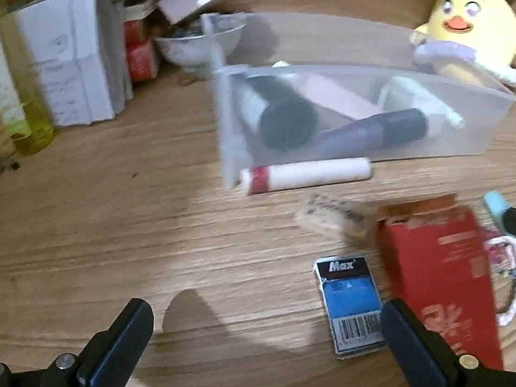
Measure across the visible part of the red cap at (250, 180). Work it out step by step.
True span ≈ 1.7 cm
Edges: (240, 181), (269, 179)
Apparent span = √((269 − 240)² + (181 − 179)²) = 29 px
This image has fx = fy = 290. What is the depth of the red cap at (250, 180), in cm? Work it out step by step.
Depth = focal length × true span ÷ apparent span = 290 × 1.7 ÷ 29 = 17.0 cm
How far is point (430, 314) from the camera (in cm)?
11.1
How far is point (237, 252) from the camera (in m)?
0.15
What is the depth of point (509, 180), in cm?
20.1
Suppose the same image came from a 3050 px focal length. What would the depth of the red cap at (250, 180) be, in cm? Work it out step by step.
Depth = focal length × true span ÷ apparent span = 3050 × 1.7 ÷ 29 = 178.8 cm
